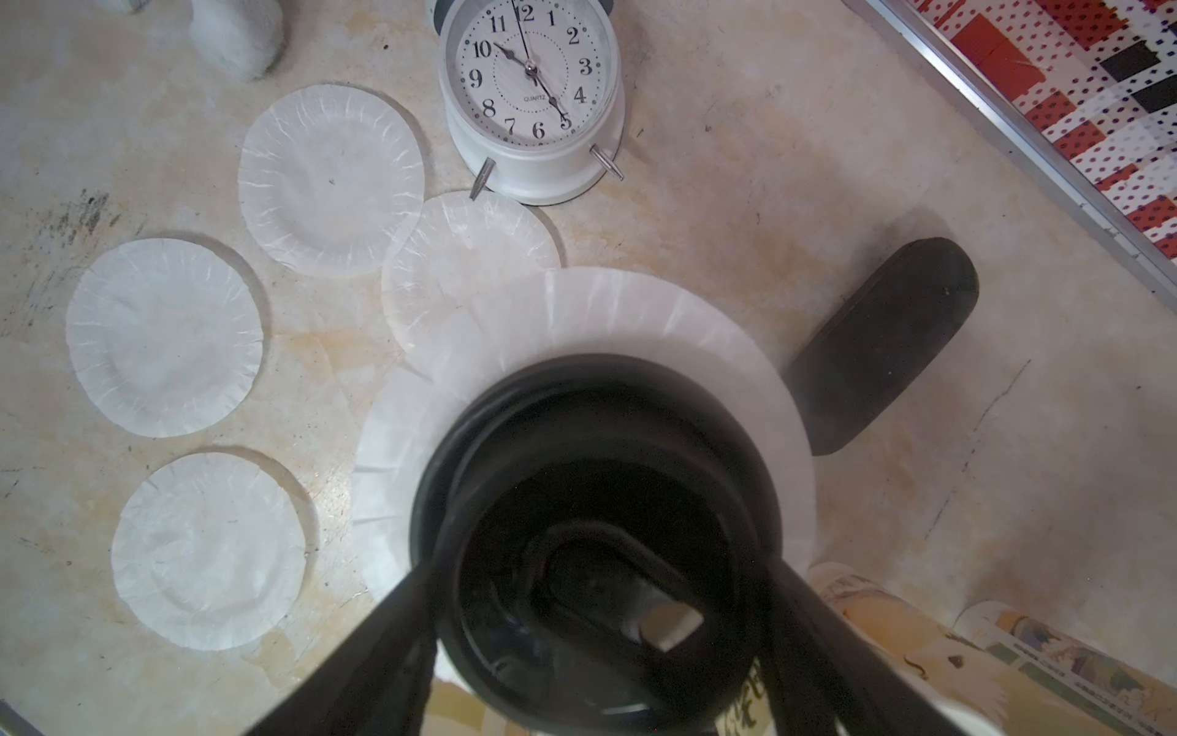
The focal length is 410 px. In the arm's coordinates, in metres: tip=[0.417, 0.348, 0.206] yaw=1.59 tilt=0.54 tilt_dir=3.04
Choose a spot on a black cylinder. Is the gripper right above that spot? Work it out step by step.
Black cylinder: pixel (598, 433)
Going straight down, the gripper lands at: (595, 597)
Gap right in the picture ≈ -0.001 m
Gap up in the picture ≈ 0.036 m
Picture right, in the arm's axes = (cos(yaw), sin(yaw)) = (cos(1.59), sin(1.59)) = (-0.019, 1.000)
Picture up, in the arm's axes = (-sin(yaw), cos(yaw)) = (-1.000, -0.019)
Move = gap right * picture right + gap up * picture up = -0.001 * (-0.019, 1.000) + 0.036 * (-1.000, -0.019) = (-0.036, -0.002) m
New position = tip + move = (0.417, 0.348) + (-0.036, -0.002) = (0.381, 0.346) m
Length of the move = sqrt((-0.036)^2 + (-0.002)^2) = 0.036 m
Lined up (within 0.02 m)? 0.036 >= 0.02, so no
